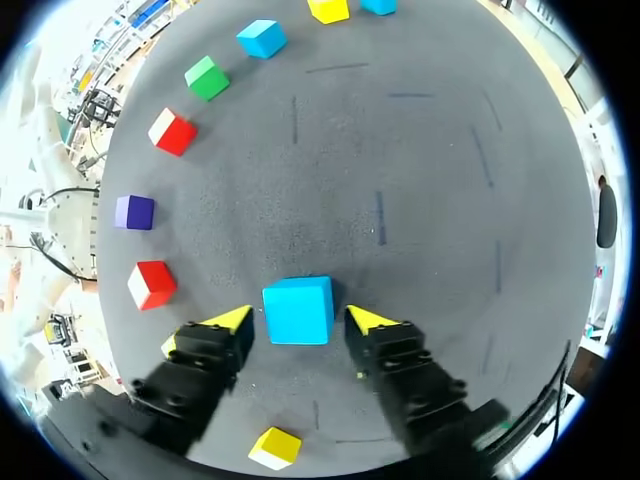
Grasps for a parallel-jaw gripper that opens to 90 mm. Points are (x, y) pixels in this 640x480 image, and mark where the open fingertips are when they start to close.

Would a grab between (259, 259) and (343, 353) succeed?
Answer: Yes

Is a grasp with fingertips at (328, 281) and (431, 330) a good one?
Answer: No

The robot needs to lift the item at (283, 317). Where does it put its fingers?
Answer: [[299, 240], [304, 358]]

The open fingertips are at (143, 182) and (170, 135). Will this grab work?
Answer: No

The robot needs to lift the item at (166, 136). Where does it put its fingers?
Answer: [[163, 155], [194, 114]]

